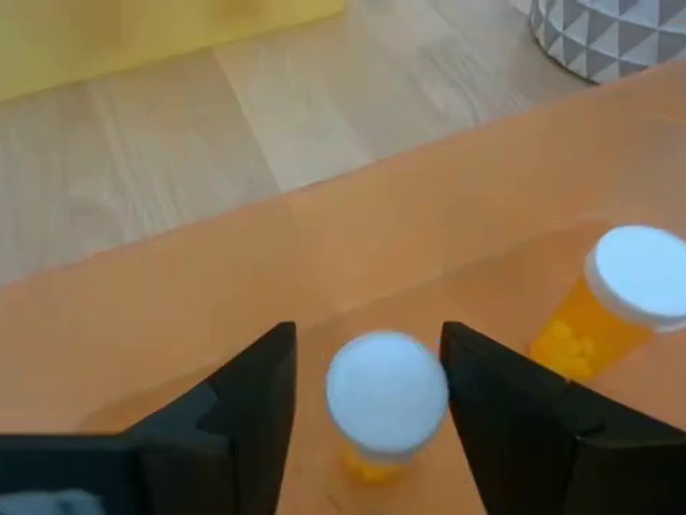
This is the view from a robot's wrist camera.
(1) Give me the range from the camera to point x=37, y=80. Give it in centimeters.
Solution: 24.9
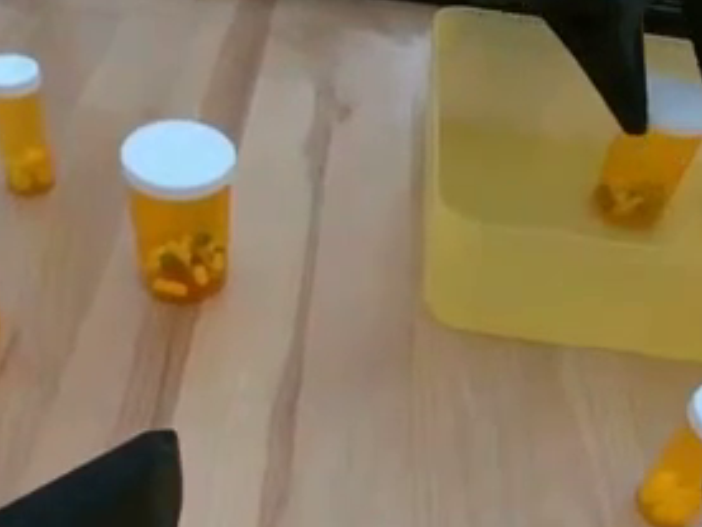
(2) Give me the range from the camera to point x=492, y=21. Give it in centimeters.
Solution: 44.5
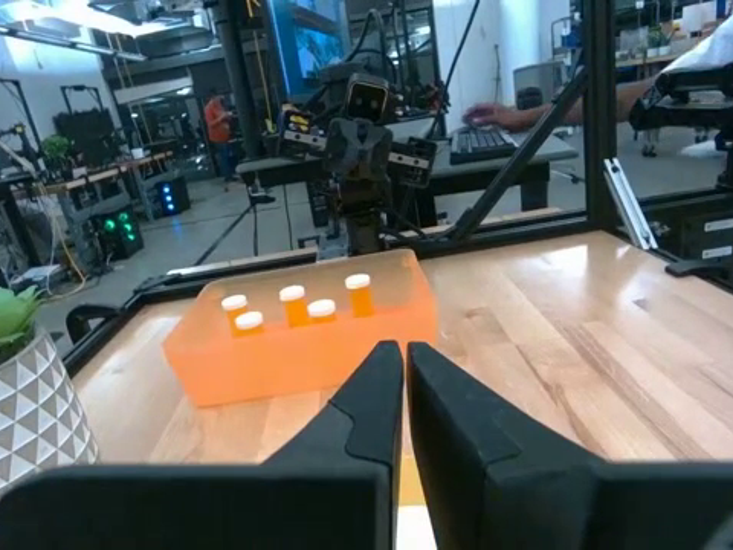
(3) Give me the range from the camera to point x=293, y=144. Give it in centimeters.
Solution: 57.5
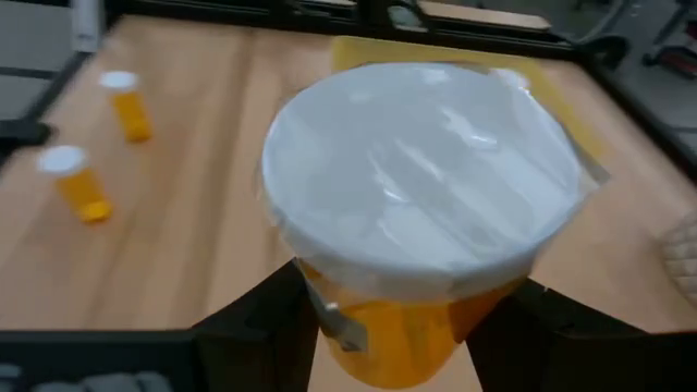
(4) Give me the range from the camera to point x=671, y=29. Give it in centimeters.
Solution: 264.2
